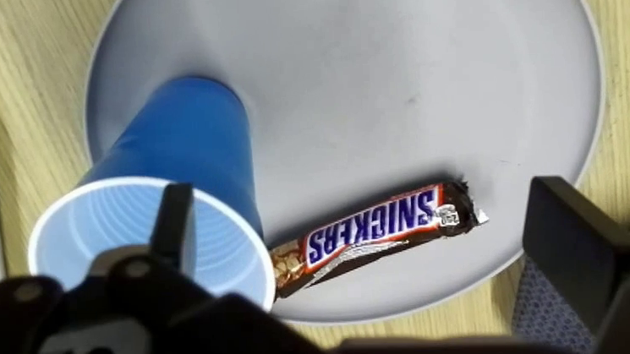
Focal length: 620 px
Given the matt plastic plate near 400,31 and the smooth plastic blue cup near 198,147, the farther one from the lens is the matt plastic plate.
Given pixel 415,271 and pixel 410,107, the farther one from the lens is pixel 415,271.
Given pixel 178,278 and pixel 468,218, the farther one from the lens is pixel 468,218.
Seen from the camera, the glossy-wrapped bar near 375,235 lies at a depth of 343 mm.
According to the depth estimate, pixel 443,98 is 329 mm from the camera.
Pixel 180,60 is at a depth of 303 mm.
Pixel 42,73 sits 305 mm from the camera.
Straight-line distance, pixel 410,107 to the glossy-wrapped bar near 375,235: 71 mm.
